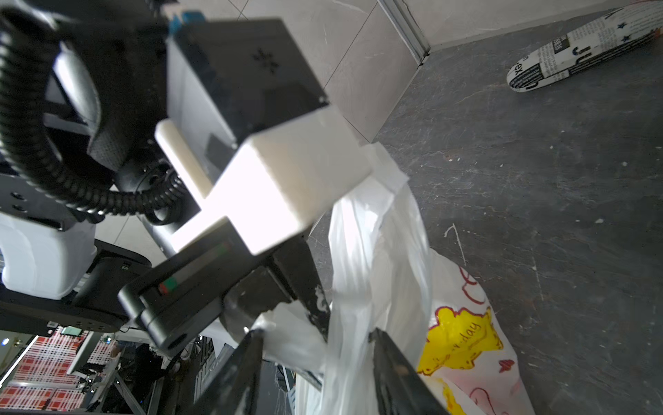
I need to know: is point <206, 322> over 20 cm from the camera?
No.
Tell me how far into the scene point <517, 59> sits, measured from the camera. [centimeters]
42.1 cm.
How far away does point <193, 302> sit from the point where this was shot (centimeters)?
9.6 cm.
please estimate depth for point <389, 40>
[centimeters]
65.8 cm.
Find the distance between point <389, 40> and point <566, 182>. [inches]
22.1 in.
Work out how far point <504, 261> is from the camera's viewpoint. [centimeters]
30.9 cm.
